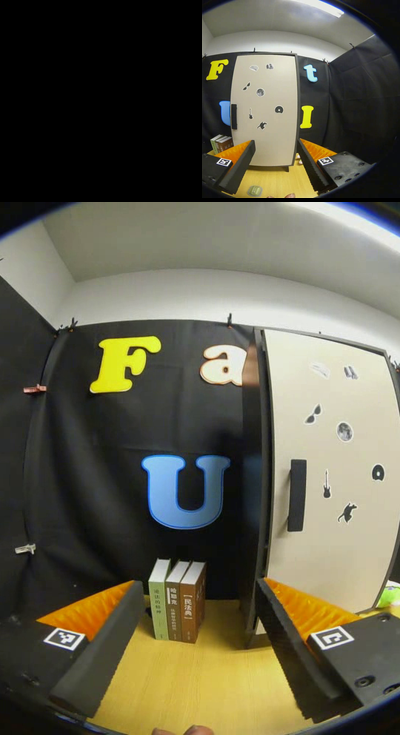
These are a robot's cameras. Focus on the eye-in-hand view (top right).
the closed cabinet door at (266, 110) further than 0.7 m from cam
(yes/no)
no
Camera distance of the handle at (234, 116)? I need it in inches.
13.5 in
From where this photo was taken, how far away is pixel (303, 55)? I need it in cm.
127.7 cm
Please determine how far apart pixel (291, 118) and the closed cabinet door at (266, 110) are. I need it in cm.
14.5 cm
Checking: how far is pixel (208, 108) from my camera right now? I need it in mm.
550 mm
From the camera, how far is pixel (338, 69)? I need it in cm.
94.4 cm
